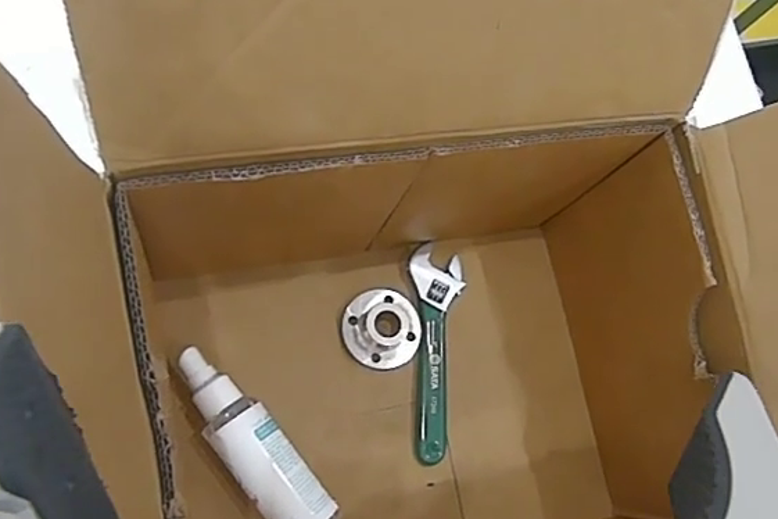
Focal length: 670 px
(1) Does the bottle at x=240, y=430 sit sideways between the round metal flange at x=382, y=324 and the image's right edge?
Solution: no
(2) If the items were listed from top to bottom as they appear in the image, would the round metal flange come before the bottle at x=240, y=430?
Solution: yes
(3) If a crop box centered on the bottle at x=240, y=430 were slid until it was centered on the round metal flange, would it slide right or left?
Solution: right
(4) Rejecting the object shown higher in the frame, which of the round metal flange or the bottle at x=240, y=430 would be chosen?
Solution: the bottle
